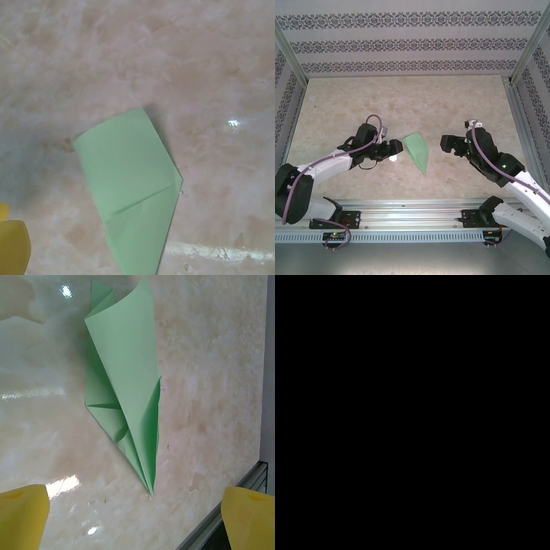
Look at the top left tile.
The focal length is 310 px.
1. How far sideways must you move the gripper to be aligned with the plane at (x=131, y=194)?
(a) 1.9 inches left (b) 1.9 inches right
a
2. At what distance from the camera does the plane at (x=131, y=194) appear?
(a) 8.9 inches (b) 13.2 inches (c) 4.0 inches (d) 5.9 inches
b
